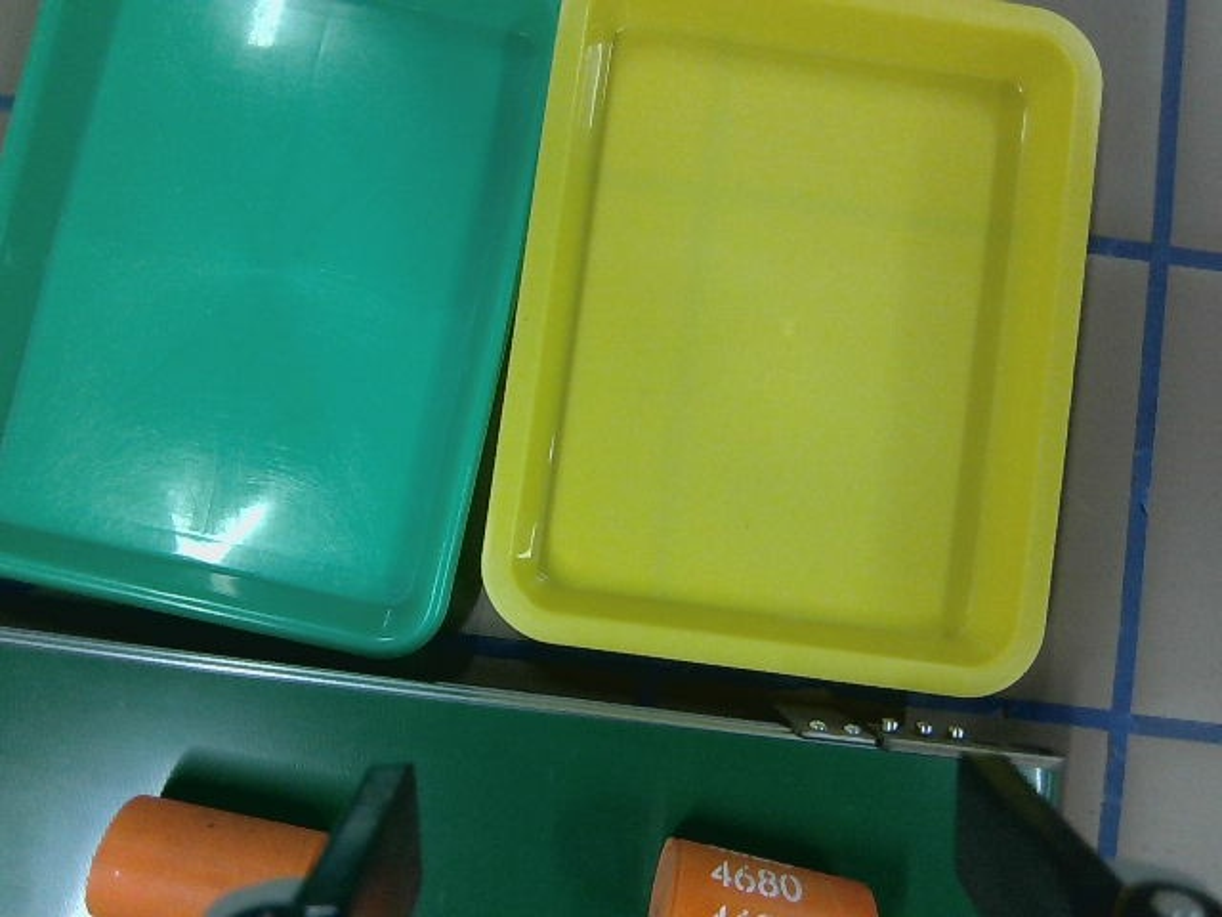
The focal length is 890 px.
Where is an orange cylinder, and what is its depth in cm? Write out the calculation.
Position in the image: (701, 879)
Opposite edges: (655, 877), (841, 877)
Apparent size = 841 - 655 = 186 px
Real size: about 7.5 cm
Distance = focal length * real size / apparent size = 890 * 7.5 / 186 = 35.9 cm
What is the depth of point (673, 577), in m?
0.436
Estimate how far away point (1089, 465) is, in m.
0.447
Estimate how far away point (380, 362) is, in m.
0.438
